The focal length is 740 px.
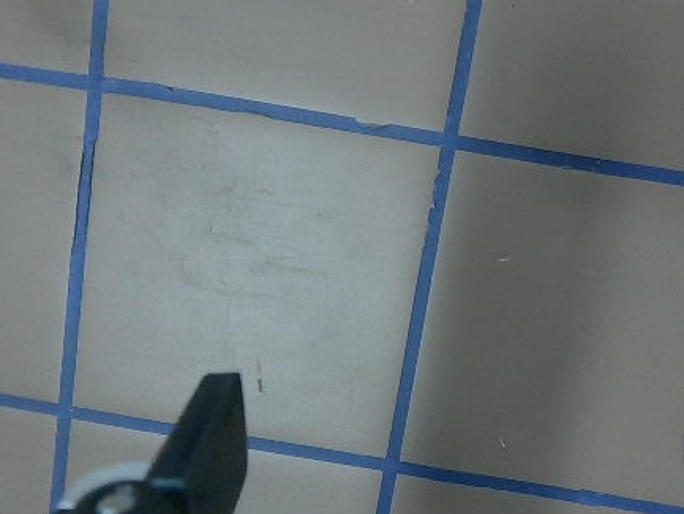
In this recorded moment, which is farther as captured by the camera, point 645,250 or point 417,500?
point 417,500

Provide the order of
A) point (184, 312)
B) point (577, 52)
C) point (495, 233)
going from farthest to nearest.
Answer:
point (184, 312), point (495, 233), point (577, 52)

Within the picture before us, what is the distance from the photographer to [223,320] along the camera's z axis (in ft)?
1.73

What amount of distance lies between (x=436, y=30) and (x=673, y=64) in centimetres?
15.4

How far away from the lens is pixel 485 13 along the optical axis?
1.502ft

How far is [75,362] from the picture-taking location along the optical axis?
547mm

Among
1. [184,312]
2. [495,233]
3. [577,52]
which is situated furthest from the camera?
[184,312]

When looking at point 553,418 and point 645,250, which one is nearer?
point 645,250

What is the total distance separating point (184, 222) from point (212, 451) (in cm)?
39.9

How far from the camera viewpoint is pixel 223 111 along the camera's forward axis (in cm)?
49.3

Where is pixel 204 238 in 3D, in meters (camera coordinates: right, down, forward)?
(-0.093, -0.013, 0.515)

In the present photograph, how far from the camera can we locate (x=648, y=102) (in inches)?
18.03

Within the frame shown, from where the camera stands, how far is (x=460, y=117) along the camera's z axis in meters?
0.47

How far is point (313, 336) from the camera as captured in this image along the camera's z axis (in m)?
0.52

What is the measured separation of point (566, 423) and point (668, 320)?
0.332 ft

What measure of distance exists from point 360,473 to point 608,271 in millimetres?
227

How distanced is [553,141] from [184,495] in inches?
16.01

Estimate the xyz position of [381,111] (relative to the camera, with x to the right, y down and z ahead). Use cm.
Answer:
(2.6, -9.5, 48.0)

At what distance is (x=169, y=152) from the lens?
1.652ft

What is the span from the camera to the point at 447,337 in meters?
0.51

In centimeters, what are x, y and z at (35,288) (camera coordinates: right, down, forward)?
(-21.2, 2.1, 53.7)

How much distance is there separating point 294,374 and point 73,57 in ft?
0.85

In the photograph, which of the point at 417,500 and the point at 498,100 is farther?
the point at 417,500
